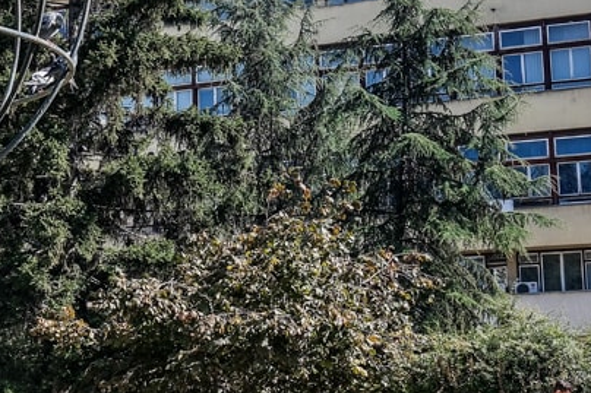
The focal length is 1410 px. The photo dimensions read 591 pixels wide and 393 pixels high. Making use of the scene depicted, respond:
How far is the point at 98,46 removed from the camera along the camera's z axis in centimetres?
2133

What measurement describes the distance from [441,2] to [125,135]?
1686 cm

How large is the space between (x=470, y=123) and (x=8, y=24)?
33.2 feet

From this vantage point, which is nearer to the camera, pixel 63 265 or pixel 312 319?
pixel 312 319

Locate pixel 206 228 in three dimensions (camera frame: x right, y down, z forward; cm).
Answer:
(-138, 50, 2198)

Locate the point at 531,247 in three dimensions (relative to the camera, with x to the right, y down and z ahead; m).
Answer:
(5.97, 1.28, 36.31)

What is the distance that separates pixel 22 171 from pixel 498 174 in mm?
9738

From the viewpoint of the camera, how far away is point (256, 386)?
49.7ft

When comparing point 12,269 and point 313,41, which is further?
point 313,41

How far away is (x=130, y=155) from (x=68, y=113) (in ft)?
4.04

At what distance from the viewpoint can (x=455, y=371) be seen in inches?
654

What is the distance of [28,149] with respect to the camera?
20.8 m

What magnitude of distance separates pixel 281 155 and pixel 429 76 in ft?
12.7

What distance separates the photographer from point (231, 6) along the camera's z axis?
30245 millimetres

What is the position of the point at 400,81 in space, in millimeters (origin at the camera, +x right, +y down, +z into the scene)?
(2047, -2270, 27719)

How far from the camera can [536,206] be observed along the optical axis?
36380 millimetres

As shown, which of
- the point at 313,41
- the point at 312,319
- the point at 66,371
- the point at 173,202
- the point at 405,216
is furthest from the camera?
the point at 313,41

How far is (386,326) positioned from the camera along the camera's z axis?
15.6 meters

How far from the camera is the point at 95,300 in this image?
19524 mm

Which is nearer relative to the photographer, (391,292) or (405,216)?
(391,292)

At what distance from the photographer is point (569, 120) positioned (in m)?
36.3

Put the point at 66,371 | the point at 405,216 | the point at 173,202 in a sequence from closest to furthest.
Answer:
the point at 66,371
the point at 173,202
the point at 405,216

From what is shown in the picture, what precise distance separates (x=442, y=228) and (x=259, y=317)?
1192 centimetres
